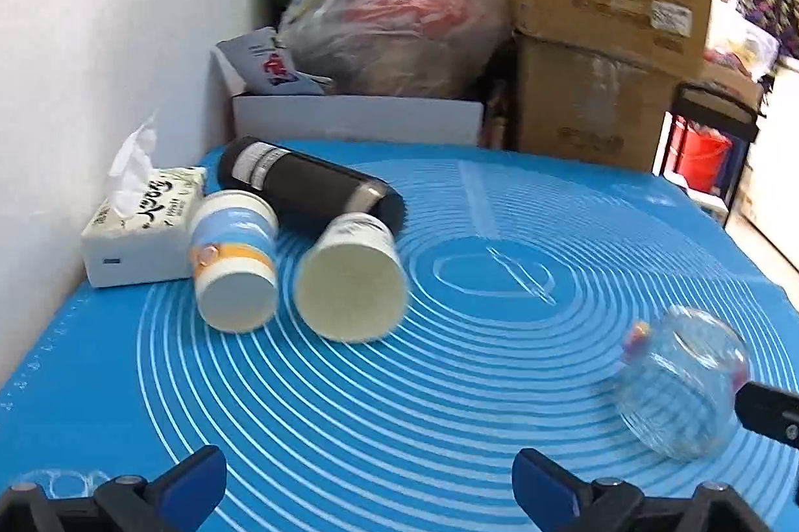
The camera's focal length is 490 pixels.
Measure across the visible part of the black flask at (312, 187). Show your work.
True size: about 6.6 cm
Opposite edges: (298, 233), (322, 159)
Size in pixels = sqrt((322 - 298)^2 + (233 - 159)^2) = 78 px
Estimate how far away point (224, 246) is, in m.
0.293
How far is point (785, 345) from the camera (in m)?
0.313
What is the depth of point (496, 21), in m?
0.634
